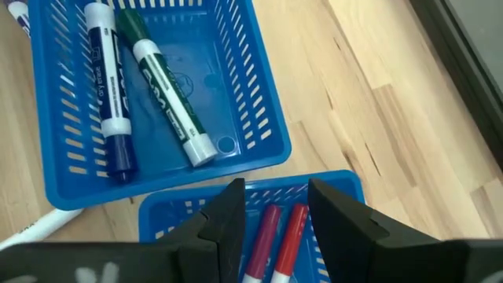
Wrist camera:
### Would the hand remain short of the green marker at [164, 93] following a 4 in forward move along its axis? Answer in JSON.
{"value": false}

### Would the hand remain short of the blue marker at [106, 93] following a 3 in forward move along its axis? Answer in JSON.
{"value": false}

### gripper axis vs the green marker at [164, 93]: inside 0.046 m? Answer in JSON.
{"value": false}

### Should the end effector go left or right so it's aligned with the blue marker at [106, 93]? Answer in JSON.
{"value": "left"}

